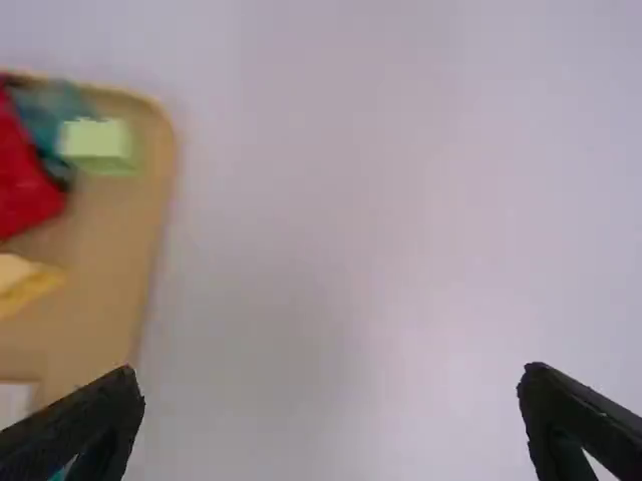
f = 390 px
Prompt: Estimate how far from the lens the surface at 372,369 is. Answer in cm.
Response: 23.0 centimetres

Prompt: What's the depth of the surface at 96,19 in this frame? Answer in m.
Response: 0.253 metres

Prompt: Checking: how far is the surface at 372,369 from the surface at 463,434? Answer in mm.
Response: 66 millimetres

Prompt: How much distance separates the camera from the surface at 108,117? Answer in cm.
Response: 23.3 centimetres

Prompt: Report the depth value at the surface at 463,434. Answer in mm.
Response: 228 millimetres

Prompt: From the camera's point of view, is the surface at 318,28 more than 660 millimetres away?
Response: No

